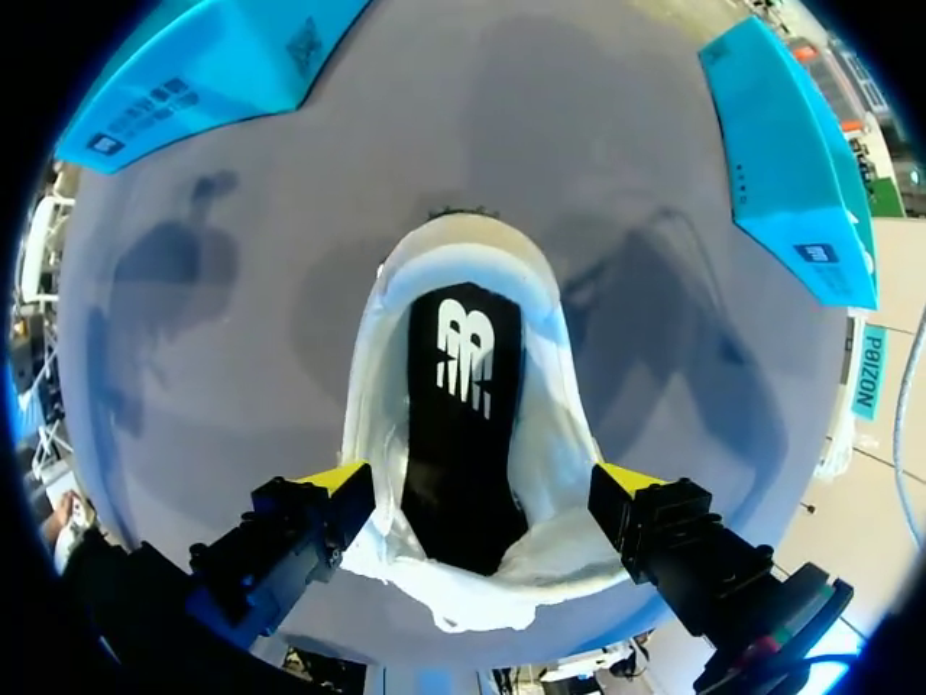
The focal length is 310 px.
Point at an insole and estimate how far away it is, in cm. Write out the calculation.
Pixel: (460, 478)
Edges: (410, 430), (511, 428)
Span in the image = √((511 − 410)² + (430 − 428)²) = 101 px
Actual span ≈ 5.3 cm
Depth = focal length × actual span ÷ span in the image = 310 × 5.3 ÷ 101 = 16.3 cm
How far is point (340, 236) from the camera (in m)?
0.170
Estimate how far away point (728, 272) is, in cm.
21.9
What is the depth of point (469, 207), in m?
0.179
